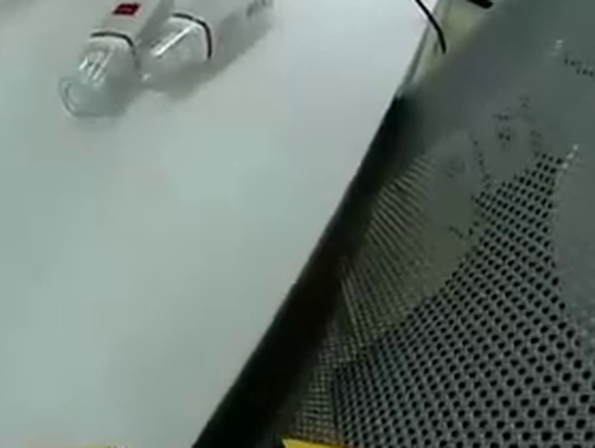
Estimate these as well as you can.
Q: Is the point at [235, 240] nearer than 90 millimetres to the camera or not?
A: No
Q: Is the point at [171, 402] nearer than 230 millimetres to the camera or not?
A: Yes
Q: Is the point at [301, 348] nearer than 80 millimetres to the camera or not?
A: No
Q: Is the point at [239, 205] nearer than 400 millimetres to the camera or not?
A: Yes
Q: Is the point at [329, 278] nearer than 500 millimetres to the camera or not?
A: Yes
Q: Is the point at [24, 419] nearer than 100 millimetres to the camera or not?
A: No
